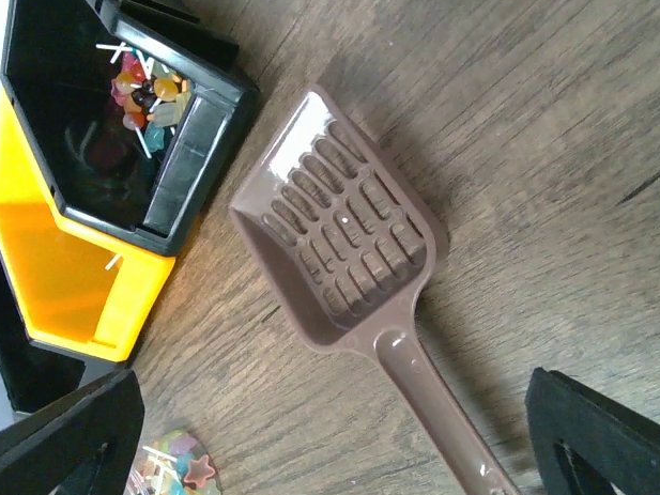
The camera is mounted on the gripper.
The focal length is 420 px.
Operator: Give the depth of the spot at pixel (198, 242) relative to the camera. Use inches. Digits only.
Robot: 11.4
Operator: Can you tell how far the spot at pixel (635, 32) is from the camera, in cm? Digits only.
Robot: 12.7
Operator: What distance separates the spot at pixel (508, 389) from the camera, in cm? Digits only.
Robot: 16.3
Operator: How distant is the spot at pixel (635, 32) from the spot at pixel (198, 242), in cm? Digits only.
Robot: 25.4
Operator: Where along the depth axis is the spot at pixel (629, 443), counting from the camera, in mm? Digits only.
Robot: 64
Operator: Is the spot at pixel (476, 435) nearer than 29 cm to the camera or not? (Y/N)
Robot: Y
